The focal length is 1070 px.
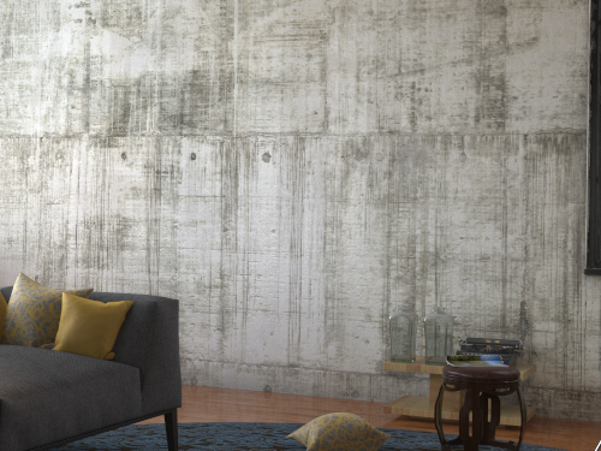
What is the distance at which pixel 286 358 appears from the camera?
7686mm

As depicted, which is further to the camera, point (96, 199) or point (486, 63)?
point (96, 199)

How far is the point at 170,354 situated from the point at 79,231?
3190mm

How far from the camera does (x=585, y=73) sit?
691 cm

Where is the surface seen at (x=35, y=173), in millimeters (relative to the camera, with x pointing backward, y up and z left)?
(-8503, 415, 2118)

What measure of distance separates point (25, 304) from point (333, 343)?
2.77 m

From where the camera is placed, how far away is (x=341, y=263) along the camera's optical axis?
753 cm

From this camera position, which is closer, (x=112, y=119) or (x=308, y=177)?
(x=308, y=177)

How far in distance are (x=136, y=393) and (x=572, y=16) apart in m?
3.81

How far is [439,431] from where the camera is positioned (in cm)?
591

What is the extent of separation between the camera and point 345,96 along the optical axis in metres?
7.53

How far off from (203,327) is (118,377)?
9.44ft

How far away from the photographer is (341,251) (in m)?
7.54

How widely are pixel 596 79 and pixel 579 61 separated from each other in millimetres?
166

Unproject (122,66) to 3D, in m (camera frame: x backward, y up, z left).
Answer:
(-8.22, 1.23, 1.38)

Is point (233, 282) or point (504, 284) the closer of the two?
point (504, 284)

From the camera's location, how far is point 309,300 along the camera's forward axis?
7.63 m

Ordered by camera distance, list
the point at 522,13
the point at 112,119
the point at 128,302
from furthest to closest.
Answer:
the point at 112,119
the point at 522,13
the point at 128,302

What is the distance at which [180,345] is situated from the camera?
8.00 metres

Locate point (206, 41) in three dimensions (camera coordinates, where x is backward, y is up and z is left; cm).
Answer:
(-794, 138, 71)

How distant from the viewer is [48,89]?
27.8ft

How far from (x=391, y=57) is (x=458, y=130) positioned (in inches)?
28.0

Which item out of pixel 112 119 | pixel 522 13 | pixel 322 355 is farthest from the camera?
pixel 112 119
